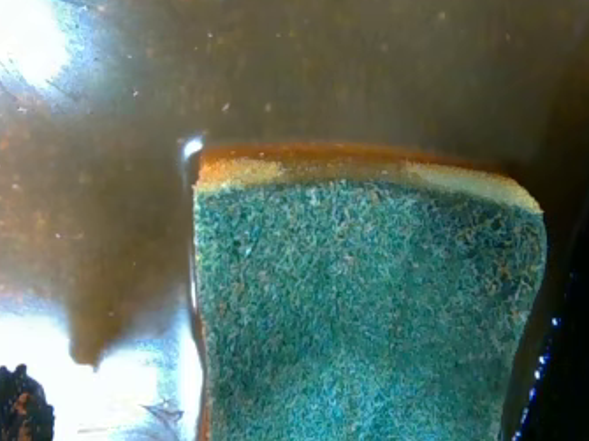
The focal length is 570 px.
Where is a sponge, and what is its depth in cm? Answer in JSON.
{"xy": [373, 248], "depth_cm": 9.4}
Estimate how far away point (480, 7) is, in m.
0.102
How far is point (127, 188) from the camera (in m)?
0.103
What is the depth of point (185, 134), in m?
0.102
